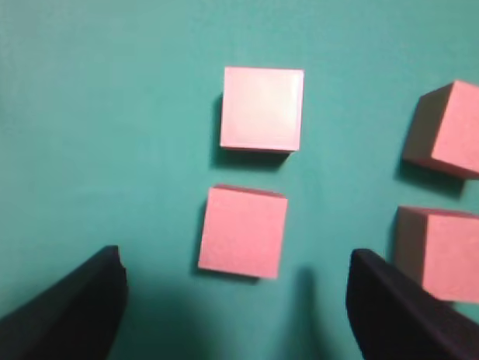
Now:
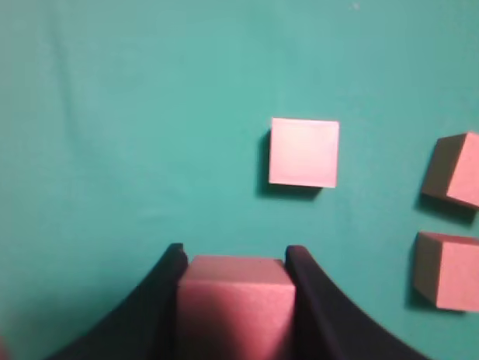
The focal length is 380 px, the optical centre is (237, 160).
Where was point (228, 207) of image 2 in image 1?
[178, 180]
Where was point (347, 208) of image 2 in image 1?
[317, 180]
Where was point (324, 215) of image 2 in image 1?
[290, 189]
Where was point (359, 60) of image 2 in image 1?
[330, 4]
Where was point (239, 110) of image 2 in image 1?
[189, 64]
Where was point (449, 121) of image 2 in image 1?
[434, 76]
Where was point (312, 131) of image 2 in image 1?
[271, 80]
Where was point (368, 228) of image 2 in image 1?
[341, 202]
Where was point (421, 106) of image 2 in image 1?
[403, 59]
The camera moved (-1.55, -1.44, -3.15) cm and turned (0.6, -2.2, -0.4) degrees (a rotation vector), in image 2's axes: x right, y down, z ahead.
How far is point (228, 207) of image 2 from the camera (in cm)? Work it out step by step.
In image 1: (178, 180)
Lens distortion: small
Without the rotation = (178, 180) rotated by (-0.6, 2.2, 0.4) degrees = (193, 184)
Shift in x = 193 - 228 = -35 px
Pixels from centre = 193 - 237 = -44 px
Depth = (focal length * move right - pixels from centre * move ahead) / shift = (380 * (-1.55) - (-44) * (-3.15)) / (-35) = (-589 - 138.6) / (-35) = -727.6 / (-35) = 20.8 cm
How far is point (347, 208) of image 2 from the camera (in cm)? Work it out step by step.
In image 1: (317, 180)
Lens distortion: small
Without the rotation = (317, 180) rotated by (-0.6, 2.2, 0.4) degrees = (332, 185)
Shift in y = 185 - 208 = -23 px
Pixels from centre = 185 - 160 = 25 px
Depth = (focal length * move down - pixels from centre * move ahead) / shift = (380 * (-1.44) - 25 * (-3.15)) / (-23) = (-547.2 - (-78.75)) / (-23) = -468.45 / (-23) = 20.4 cm
